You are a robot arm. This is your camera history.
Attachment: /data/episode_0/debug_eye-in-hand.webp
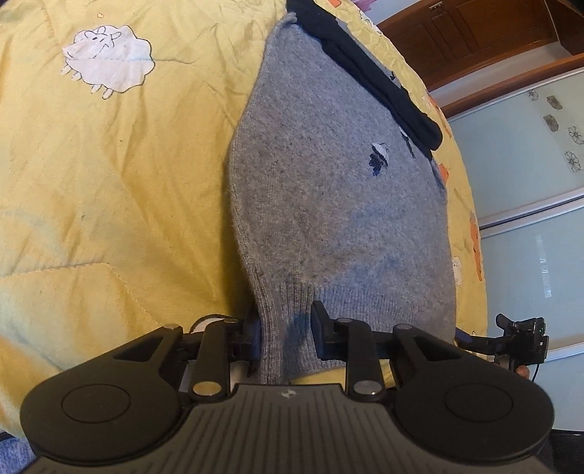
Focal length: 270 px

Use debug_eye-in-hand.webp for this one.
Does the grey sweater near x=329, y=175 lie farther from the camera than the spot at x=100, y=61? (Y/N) Y
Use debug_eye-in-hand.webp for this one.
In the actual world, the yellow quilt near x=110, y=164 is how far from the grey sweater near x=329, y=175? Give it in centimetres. That's roughly 16.9 centimetres.
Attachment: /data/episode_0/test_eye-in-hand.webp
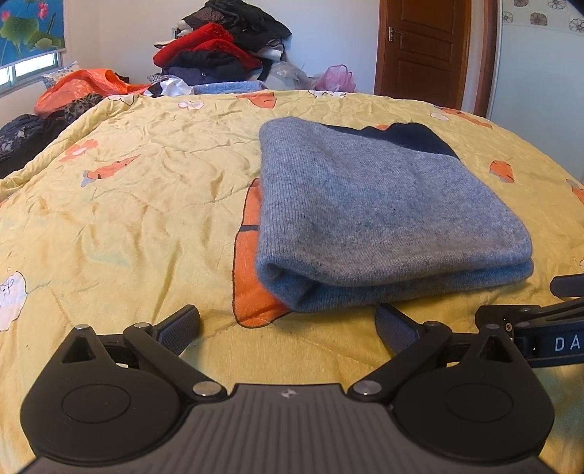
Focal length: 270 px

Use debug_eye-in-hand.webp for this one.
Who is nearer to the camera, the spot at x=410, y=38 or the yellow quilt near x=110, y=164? That would be the yellow quilt near x=110, y=164.
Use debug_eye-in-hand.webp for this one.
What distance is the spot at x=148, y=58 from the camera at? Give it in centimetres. 13.5 centimetres.
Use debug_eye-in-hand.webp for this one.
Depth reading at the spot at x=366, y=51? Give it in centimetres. Roughly 42.5 centimetres.
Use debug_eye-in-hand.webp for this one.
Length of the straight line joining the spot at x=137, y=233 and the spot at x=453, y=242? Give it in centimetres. Roughly 53.3 centimetres.
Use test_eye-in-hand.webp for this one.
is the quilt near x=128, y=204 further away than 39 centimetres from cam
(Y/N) N
